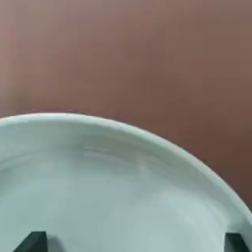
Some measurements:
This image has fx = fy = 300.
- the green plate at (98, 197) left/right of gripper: Left
